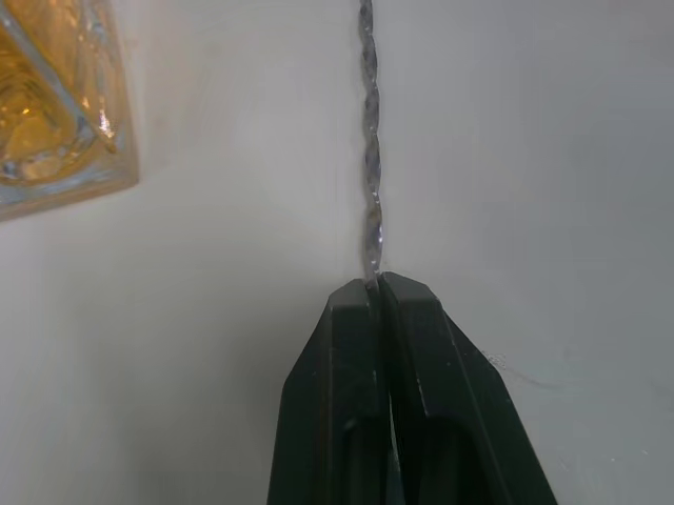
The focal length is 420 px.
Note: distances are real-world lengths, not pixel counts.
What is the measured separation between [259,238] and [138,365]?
0.043m

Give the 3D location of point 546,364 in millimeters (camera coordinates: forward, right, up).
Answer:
(98, 49, -26)

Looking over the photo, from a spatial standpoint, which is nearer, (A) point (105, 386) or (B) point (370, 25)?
(A) point (105, 386)

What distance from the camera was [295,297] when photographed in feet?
0.344

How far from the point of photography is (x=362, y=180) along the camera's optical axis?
11.8 cm

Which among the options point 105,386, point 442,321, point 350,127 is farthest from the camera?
point 350,127

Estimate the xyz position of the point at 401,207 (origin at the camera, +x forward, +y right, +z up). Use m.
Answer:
(0.114, 0.017, 0.012)

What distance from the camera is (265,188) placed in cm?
11.9

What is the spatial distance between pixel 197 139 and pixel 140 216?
0.030 m

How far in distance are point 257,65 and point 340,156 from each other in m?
0.048

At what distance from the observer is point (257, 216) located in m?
0.116

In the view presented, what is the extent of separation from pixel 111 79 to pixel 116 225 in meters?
0.048

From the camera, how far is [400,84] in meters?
0.133

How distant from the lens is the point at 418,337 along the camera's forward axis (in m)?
0.068

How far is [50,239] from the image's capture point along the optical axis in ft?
0.378

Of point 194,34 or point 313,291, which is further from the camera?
point 194,34

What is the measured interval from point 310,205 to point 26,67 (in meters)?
0.071

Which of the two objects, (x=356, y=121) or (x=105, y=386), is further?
(x=356, y=121)

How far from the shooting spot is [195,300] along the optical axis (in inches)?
4.18

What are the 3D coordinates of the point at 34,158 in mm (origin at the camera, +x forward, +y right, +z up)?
(102, -75, 23)

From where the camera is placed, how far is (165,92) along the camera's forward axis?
5.41 inches

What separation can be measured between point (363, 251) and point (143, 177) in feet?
0.228

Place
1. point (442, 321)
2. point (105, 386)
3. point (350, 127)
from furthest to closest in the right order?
point (350, 127) → point (105, 386) → point (442, 321)
